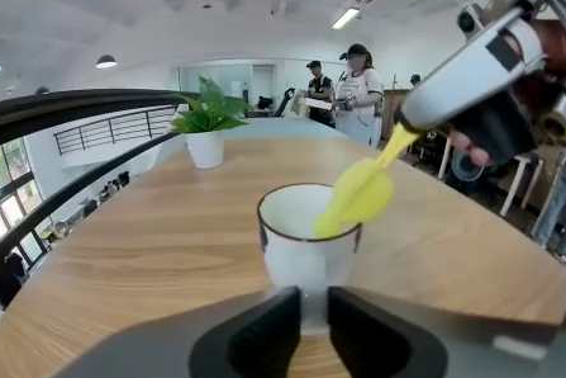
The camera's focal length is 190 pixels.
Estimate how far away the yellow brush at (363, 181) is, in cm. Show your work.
Physical span ≈ 3.3 cm
Endpoints: (349, 167), (387, 205)
Span in pixels = √((387 − 349)² + (205 − 167)²) = 54 px
Depth = focal length × physical span ÷ span in pixels = 190 × 3.3 ÷ 54 = 11.6 cm
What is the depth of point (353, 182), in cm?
11.2
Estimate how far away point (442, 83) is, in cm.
8.6
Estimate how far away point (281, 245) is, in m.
0.119
